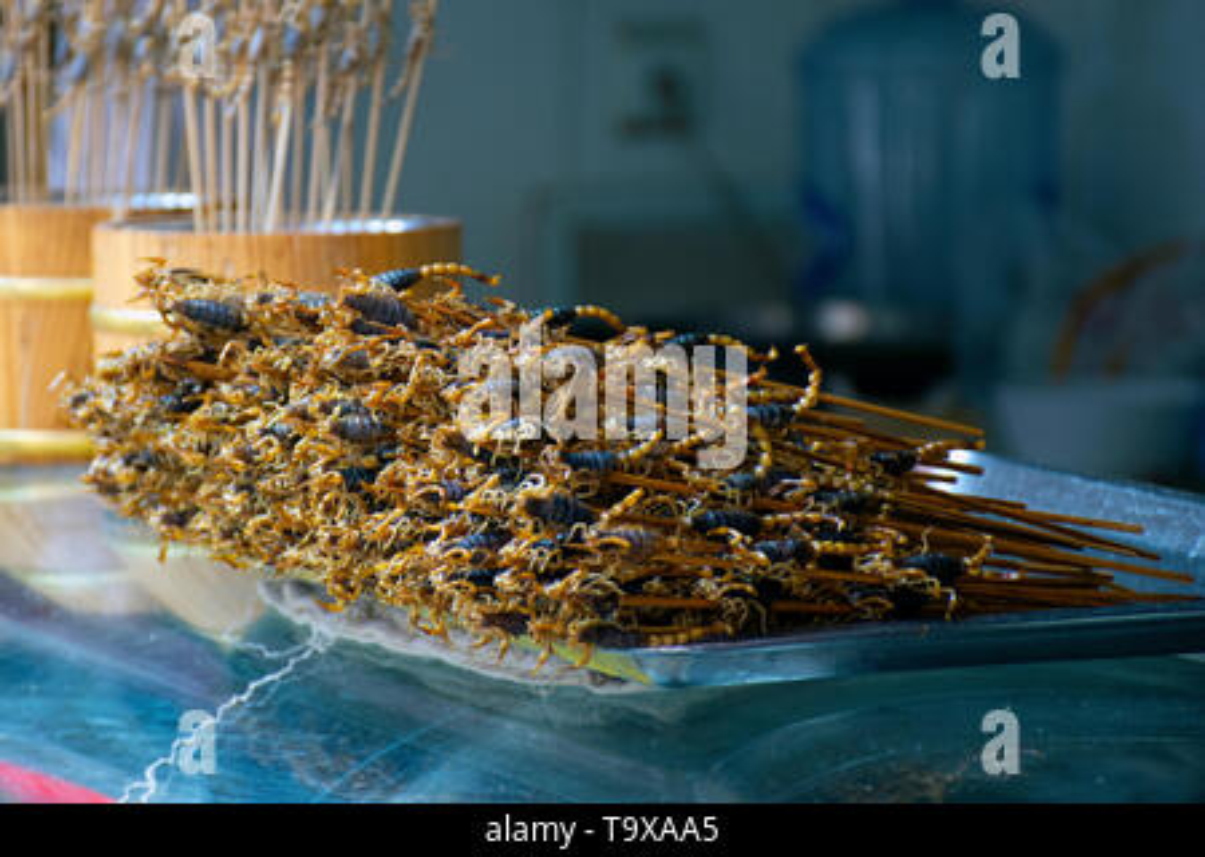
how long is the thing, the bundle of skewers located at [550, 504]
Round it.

0.29 m

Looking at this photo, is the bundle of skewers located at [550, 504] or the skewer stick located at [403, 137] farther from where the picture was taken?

the skewer stick

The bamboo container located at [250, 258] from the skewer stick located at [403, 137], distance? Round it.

0.10 m

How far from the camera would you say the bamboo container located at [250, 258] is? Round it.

0.76 m

